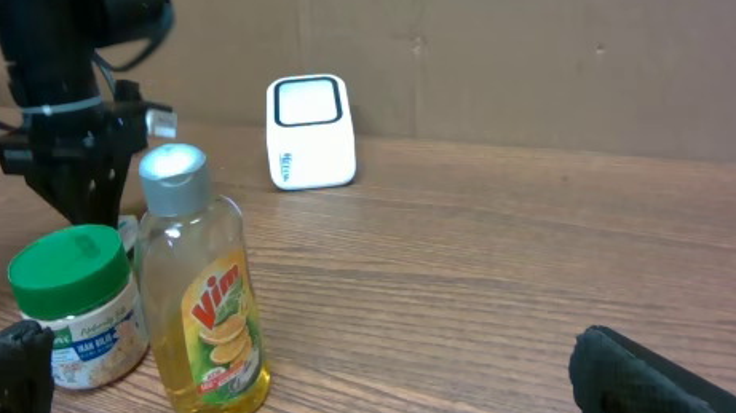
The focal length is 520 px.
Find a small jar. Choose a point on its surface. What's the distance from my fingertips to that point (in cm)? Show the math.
Where the fingertips would meet: at (324, 350), depth ≈ 9.5 cm
Small jar: at (69, 273), depth ≈ 29.9 cm
Forward = object depth − fingertip depth = 29.9 − 9.5 = 20.4 cm
Right of the fingertips ≈ -14.8 cm
Down from the fingertips ≈ 3.1 cm
Distance = √(forward² + right² + down²) = √(20.4² + (-14.8)² + 3.1²) = 25.4 cm
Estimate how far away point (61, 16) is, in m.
0.353
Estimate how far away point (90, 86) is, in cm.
37.7
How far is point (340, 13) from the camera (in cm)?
61.9
